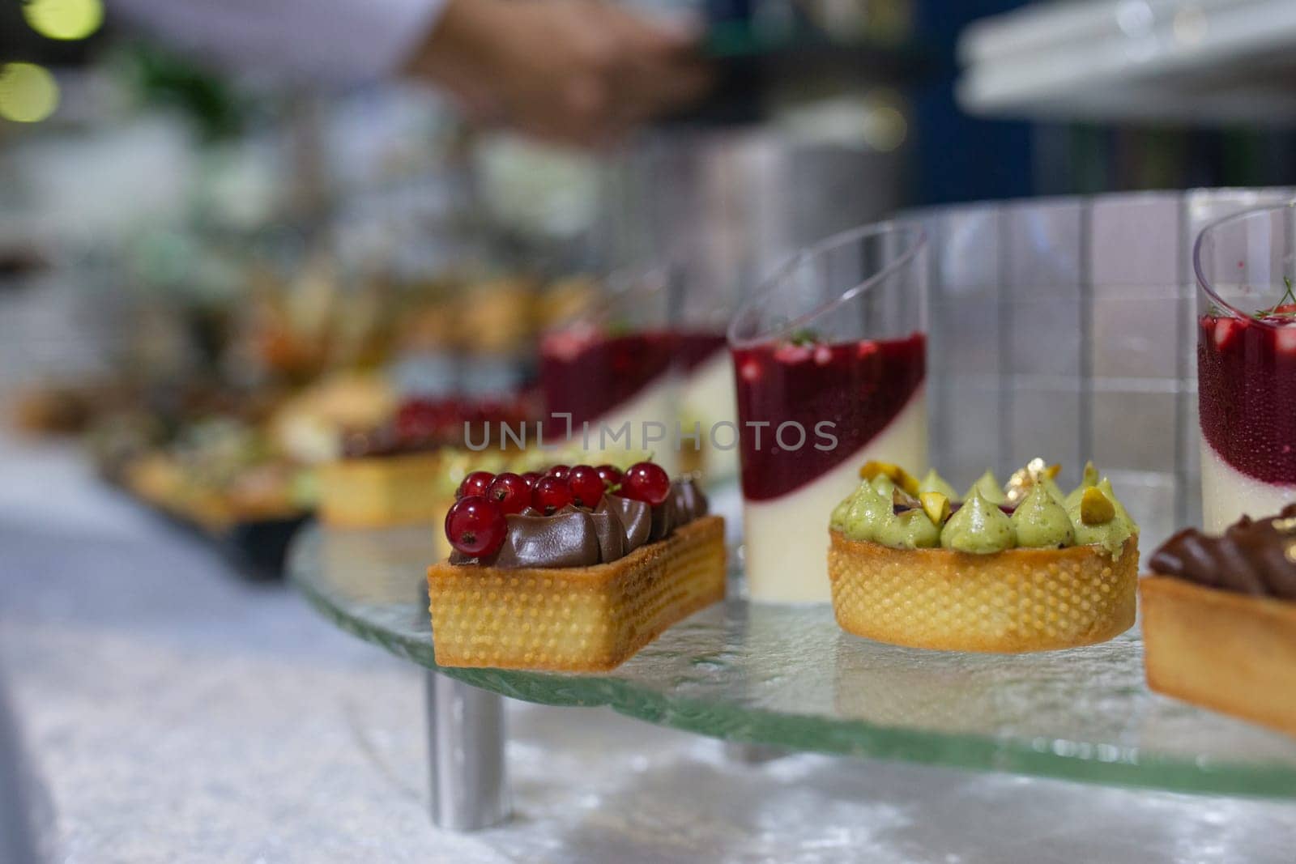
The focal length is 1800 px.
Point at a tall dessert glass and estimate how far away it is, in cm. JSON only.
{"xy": [827, 394], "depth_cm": 46.9}
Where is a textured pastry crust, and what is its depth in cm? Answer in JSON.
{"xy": [984, 596], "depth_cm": 40.9}
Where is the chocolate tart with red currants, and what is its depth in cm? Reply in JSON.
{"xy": [570, 566], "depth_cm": 41.4}
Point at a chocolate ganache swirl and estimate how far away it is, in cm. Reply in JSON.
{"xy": [593, 531], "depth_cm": 41.9}
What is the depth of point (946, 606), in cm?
41.2
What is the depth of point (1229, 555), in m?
0.364
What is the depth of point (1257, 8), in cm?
59.9
